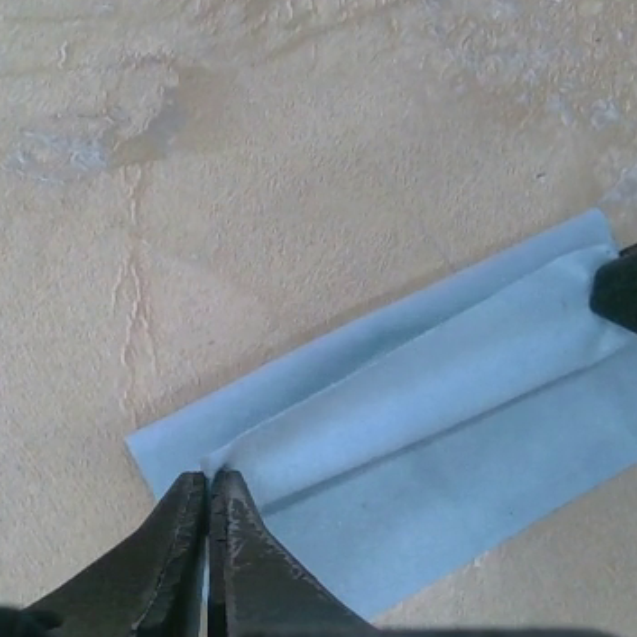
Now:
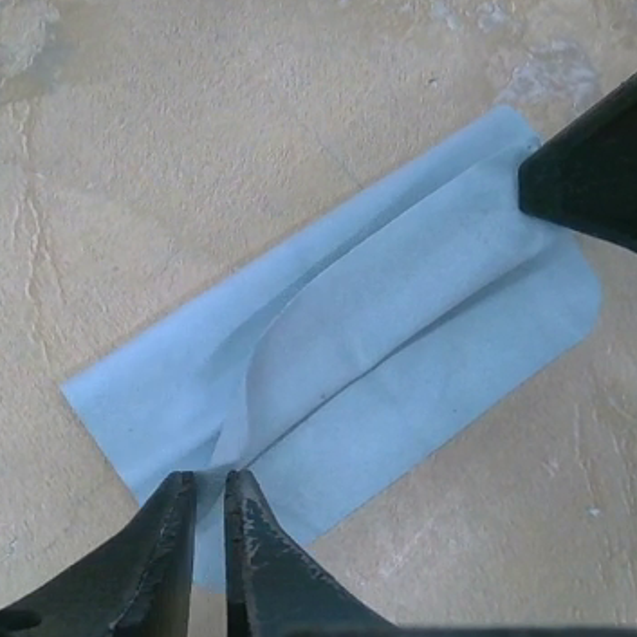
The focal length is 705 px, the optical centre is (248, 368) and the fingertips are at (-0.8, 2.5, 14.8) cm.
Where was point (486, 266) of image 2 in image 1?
[557, 359]
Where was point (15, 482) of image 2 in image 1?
[94, 547]
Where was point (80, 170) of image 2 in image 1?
[185, 240]
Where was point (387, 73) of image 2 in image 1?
[496, 164]
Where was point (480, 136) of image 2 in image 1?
[567, 236]
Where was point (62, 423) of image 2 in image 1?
[144, 492]
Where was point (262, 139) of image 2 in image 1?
[367, 223]
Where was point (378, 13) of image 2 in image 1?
[493, 102]
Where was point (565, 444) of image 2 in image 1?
[634, 552]
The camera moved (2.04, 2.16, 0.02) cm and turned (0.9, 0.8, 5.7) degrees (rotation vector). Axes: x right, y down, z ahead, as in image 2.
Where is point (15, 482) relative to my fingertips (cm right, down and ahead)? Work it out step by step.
Match in image 1: (94, 547)
Lens distortion: small
With the camera's turn undone = (94, 547) rotated by (-0.9, -0.8, -5.7) degrees = (102, 574)
Shift in y = 574 - 482 = 92 px
Pixels from centre = 574 - 368 = 206 px
Depth = (focal length * move down - pixels from centre * move ahead) / shift = (705 * 2.16 - 206 * 0.02) / 92 = (1522.8 - 4.12) / 92 = 1518.68 / 92 = 16.5 cm
Right of the camera = (x - centre x) * depth / focal length = (15 - 248) * 16.5 / 705 = -5.5 cm
Down from the camera = (y - centre y) * depth / focal length = (482 - 368) * 16.5 / 705 = 2.7 cm
Offset = (right, down, depth) - fingertips = (-5.5, 2.7, 16.5) - (-0.8, 2.5, 14.8) = (-4.7, 0.2, 1.7) cm
If I closed now, would that point be between the fingertips? maybe
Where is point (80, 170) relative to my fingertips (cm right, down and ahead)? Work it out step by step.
Match in image 1: (185, 240)
Lens distortion: small
With the camera's turn undone = (185, 240) rotated by (-0.9, -0.8, -5.7) degrees = (163, 259)
Shift in y = 259 - 170 = 89 px
Pixels from centre = 259 - 368 = -109 px
Depth = (focal length * move down - pixels from centre * move ahead) / shift = (705 * 2.16 - (-109) * 0.02) / 89 = (1522.8 - (-2.18)) / 89 = 1524.98 / 89 = 17.1 cm
Right of the camera = (x - centre x) * depth / focal length = (80 - 248) * 17.1 / 705 = -4.1 cm
Down from the camera = (y - centre y) * depth / focal length = (170 - 368) * 17.1 / 705 = -4.8 cm
Offset = (right, down, depth) - fingertips = (-4.1, -4.8, 17.1) - (-0.8, 2.5, 14.8) = (-3.3, -7.3, 2.3) cm
If I closed now, would that point be between the fingertips? no
